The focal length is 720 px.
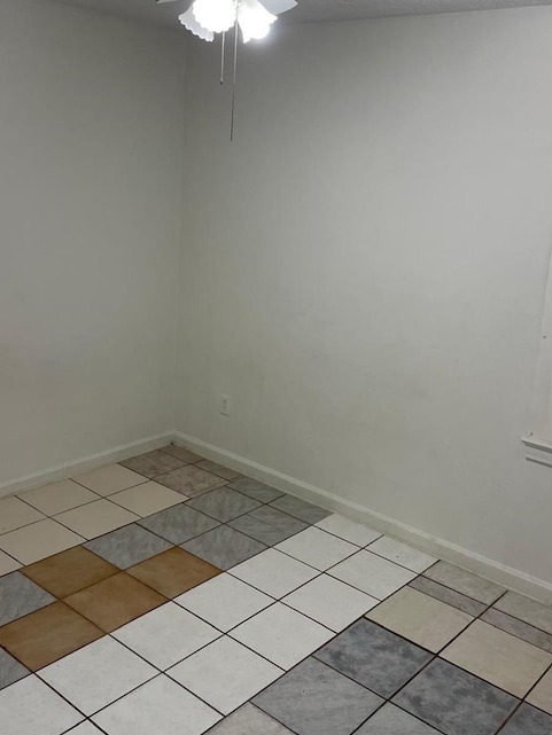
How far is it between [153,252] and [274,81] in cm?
116

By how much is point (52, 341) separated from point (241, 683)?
201 cm

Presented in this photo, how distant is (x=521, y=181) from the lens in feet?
9.44

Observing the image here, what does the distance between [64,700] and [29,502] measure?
4.75 feet

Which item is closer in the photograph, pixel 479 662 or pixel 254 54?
pixel 479 662

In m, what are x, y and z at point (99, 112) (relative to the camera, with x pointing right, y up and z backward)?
(-0.90, 1.30, -3.63)

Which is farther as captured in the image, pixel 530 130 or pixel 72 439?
pixel 72 439

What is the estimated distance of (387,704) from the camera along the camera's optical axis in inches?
96.2

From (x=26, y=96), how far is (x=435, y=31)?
6.19 feet

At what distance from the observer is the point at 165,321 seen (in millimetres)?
4266

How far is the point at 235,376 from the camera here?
4.07 m

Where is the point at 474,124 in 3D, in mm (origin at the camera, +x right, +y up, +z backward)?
(834, 1022, -2968)

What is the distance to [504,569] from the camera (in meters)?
3.18

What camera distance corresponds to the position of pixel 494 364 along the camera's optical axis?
3.07 metres

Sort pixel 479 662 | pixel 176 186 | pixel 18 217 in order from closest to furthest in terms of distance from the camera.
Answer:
pixel 479 662 → pixel 18 217 → pixel 176 186

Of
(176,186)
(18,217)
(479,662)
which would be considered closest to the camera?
(479,662)

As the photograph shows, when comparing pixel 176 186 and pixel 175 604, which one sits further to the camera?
pixel 176 186

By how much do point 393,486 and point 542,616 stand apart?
86 centimetres

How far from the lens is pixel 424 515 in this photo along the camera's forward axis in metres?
3.41

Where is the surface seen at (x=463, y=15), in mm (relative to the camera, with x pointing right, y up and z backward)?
(777, 1464, -2914)

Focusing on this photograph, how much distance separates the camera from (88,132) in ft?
11.9

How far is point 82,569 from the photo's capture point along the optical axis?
3094mm

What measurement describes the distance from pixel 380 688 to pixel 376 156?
221cm
